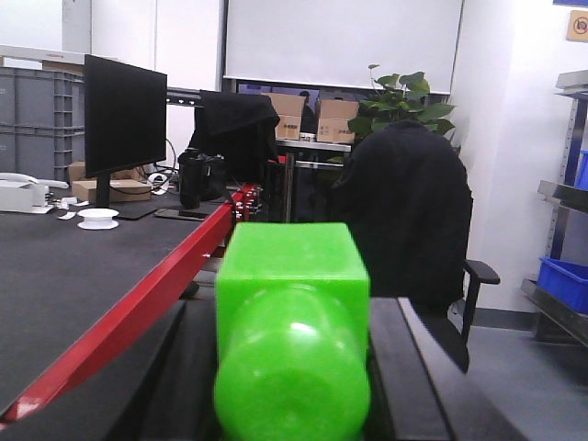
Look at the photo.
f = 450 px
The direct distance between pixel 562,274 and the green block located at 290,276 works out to 2.42 meters.
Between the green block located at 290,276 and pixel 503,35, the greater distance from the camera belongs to pixel 503,35.
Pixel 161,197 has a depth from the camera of 1.74 meters.
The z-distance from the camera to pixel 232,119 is 2.02 meters.
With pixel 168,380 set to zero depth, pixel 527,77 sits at 2.27 meters.
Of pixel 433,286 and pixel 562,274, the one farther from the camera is pixel 562,274.
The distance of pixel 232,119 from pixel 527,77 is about 1.55 meters.
